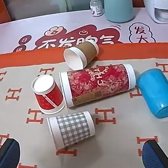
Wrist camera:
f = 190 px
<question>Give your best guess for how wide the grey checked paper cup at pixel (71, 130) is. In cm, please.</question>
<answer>6.0 cm</answer>
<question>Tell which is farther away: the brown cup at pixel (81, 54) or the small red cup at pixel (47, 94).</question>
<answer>the brown cup</answer>
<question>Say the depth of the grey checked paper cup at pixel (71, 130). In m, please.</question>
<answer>0.347 m</answer>
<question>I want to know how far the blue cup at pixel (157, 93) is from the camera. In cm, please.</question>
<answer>36.9 cm</answer>
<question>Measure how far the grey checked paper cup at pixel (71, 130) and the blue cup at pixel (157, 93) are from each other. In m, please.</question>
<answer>0.193 m</answer>
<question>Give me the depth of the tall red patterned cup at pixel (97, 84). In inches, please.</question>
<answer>15.7 in</answer>
